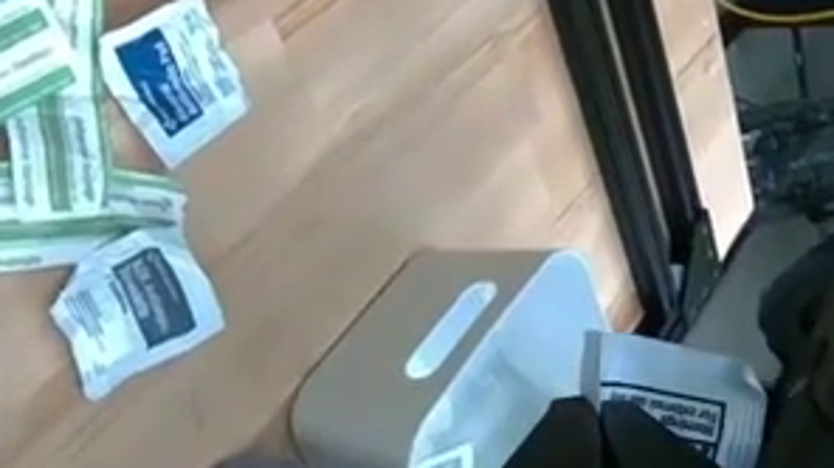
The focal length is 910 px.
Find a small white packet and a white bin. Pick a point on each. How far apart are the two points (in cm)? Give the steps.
Small white packet: at (136, 314), depth ~ 32.6 cm
White bin: at (429, 390), depth ~ 35.6 cm
Gap across the image ~ 10.7 cm
Depth gap = 35.6 - 32.6 = 3.0 cm
Distance = sqrt(gap across the image**2 + depth gap**2) = sqrt(10.7**2 + 3.0**2) = 11.1 cm
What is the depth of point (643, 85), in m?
0.58
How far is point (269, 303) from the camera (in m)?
0.38
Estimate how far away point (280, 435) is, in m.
0.39
